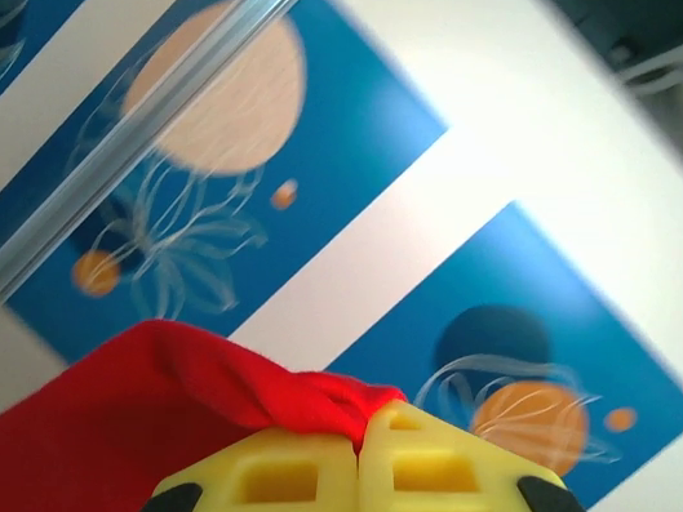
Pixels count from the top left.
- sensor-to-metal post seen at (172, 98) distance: 62.8 centimetres
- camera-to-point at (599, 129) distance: 63.4 centimetres
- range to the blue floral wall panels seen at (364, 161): 65.6 centimetres
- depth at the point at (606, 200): 64.9 centimetres
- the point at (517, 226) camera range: 66.1 centimetres
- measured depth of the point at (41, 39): 40.3 centimetres
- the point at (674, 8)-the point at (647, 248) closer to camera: the point at (647, 248)
